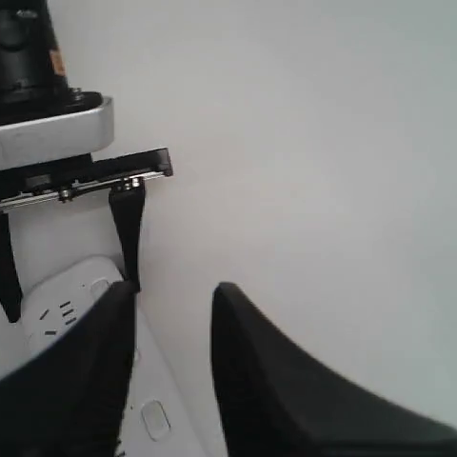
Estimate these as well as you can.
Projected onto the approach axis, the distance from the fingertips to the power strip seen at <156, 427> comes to 3.9 inches.
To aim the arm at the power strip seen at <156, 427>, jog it 0.2 inches to the left and 5.1 inches down.
